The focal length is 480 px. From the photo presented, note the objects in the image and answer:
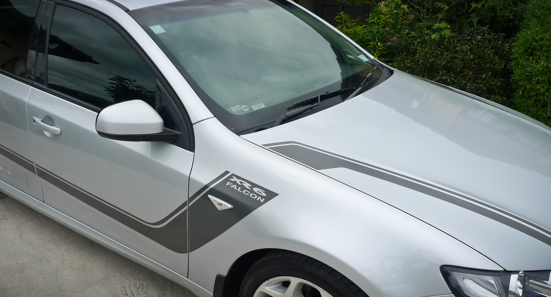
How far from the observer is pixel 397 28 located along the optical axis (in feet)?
17.4

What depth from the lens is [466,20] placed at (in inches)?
200

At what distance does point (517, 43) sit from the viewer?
172 inches

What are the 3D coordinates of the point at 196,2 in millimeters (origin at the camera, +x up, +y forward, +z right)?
(769, 2535, -420)

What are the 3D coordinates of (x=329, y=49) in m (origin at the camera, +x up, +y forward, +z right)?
(0.59, 2.85, 0.32)

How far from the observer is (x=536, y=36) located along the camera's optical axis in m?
4.19

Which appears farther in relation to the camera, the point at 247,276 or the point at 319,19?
the point at 319,19

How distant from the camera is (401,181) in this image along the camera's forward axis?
1.79m

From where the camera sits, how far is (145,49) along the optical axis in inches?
85.3

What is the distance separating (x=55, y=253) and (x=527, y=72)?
401 cm

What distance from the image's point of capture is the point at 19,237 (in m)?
3.16

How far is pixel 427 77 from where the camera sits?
4.75m

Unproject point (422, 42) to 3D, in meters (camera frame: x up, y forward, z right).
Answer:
(1.08, 4.90, 1.49)

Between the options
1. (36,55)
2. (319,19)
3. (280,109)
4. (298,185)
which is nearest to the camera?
(298,185)

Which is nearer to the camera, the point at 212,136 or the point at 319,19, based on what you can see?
the point at 212,136

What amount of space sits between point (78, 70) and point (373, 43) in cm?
356

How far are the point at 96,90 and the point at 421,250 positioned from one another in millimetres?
1700

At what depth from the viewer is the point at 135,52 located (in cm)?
222

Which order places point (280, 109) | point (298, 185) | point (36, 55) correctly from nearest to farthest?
point (298, 185)
point (280, 109)
point (36, 55)

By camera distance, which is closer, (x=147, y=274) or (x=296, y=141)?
(x=296, y=141)

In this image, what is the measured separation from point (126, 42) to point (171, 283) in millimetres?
1382

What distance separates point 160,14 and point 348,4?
5.23 metres

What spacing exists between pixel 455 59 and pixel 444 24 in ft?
1.37
